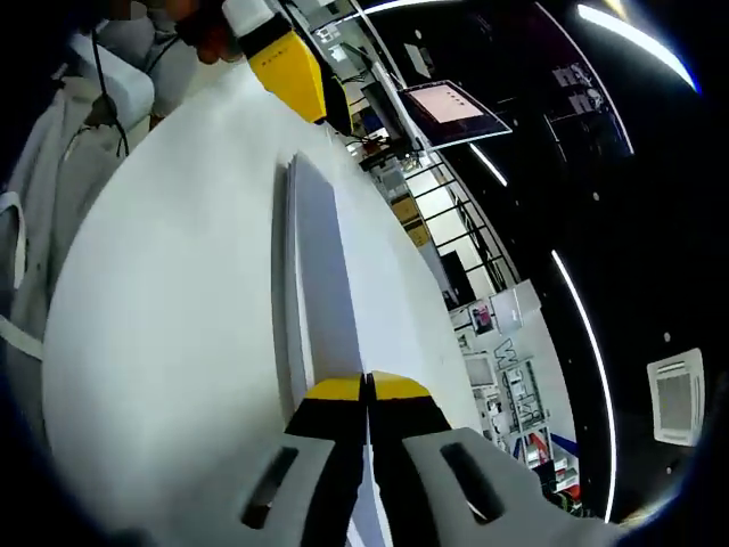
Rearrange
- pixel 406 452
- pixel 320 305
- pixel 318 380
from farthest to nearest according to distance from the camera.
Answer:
pixel 320 305 > pixel 318 380 > pixel 406 452

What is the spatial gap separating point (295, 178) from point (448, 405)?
44.1 centimetres

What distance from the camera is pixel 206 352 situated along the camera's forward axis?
0.073 metres

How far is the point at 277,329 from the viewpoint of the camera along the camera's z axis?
0.376ft

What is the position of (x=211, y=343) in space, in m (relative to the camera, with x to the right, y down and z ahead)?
(-0.060, 0.029, 0.077)

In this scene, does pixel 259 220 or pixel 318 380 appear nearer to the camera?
pixel 318 380

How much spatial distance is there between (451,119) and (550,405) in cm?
553.5

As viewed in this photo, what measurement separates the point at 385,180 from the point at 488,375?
5485 mm

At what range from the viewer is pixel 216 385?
0.070 meters

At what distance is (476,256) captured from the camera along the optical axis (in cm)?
541.7

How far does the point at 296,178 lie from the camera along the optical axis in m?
0.165

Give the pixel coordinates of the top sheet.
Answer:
(327, 262)

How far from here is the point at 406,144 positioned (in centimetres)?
49.8

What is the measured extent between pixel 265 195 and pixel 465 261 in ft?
19.435

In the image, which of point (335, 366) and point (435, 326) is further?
point (435, 326)

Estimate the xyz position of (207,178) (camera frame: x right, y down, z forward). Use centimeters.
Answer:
(-8.6, -5.0, 10.4)

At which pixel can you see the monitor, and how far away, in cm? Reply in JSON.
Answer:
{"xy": [450, 108], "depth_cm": 51.6}

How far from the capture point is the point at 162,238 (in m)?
0.070

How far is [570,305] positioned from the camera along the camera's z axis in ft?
10.334
